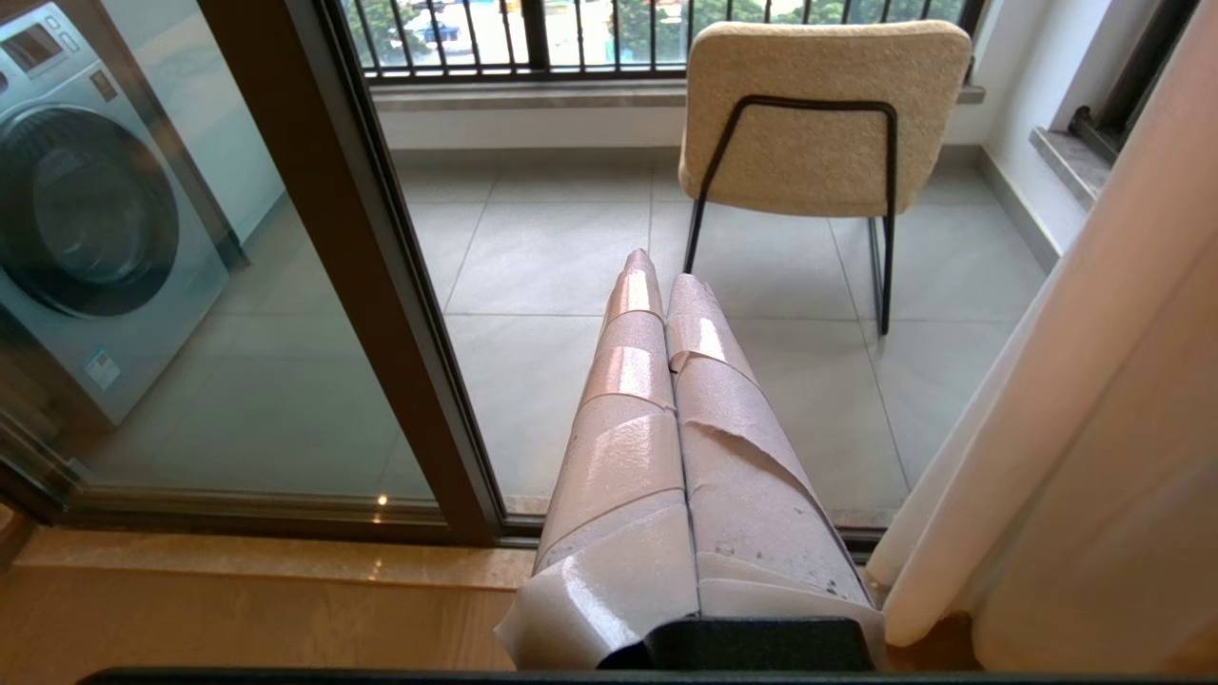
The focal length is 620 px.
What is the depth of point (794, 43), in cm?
118.7
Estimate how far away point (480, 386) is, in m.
1.671
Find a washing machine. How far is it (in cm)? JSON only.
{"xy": [90, 190], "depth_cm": 72.4}
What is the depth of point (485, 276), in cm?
199.1
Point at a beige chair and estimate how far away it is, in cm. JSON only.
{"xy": [809, 123], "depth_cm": 131.7}
